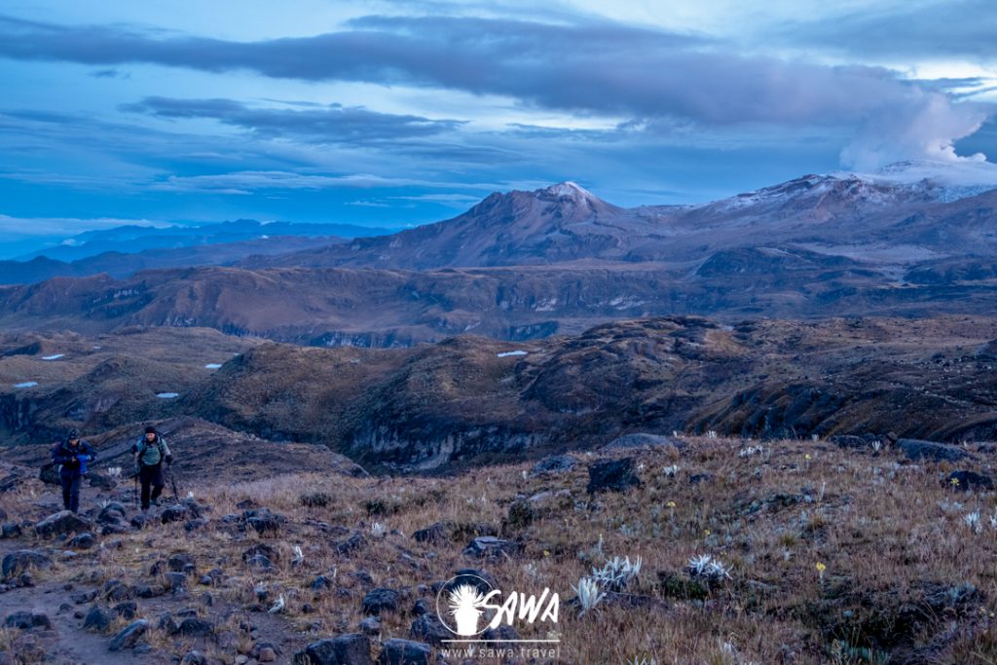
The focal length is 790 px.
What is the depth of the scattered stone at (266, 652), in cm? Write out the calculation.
Edges: (249, 655), (279, 655)
Actual size ≈ 31.7 cm
Size in the image = 279 - 249 = 30 px
Depth = focal length × actual size / size in the image = 790 × 31.7 / 30 = 834.8 cm
